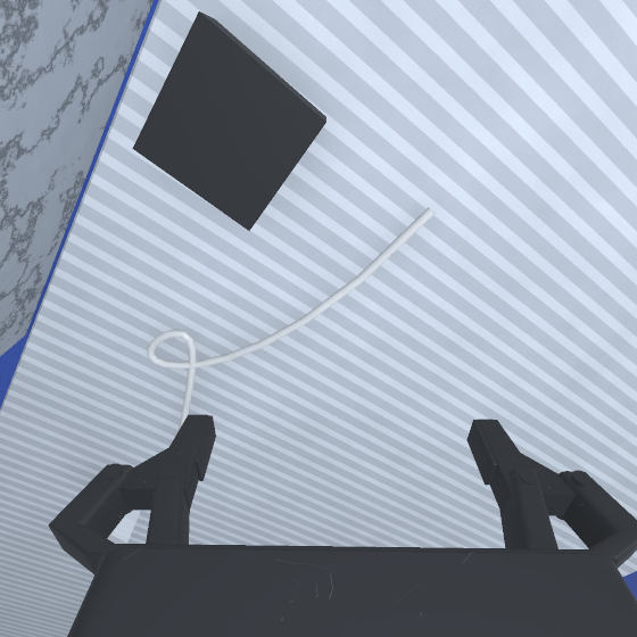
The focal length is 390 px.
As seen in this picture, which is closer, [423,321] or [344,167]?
[344,167]

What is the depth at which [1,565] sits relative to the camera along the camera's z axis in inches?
21.39

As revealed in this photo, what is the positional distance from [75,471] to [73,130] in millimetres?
803

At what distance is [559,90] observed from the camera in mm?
234

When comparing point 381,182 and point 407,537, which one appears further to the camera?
point 407,537

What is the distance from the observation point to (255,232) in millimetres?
284

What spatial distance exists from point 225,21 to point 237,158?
0.075m

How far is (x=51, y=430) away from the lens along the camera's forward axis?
397mm

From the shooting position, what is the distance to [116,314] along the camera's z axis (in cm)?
32.3

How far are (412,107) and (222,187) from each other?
0.126 m

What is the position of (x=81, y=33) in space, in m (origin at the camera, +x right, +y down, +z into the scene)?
(-0.435, -0.523, 0.718)

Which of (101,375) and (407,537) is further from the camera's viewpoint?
(407,537)

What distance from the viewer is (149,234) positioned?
0.938ft

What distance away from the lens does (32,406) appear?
14.96 inches

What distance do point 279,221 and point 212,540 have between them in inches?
16.99

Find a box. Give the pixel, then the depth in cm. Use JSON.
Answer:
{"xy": [228, 124], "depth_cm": 21.5}

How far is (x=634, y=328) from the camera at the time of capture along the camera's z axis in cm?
32.2

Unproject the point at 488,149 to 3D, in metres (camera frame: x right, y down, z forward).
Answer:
(0.109, -0.109, 0.252)
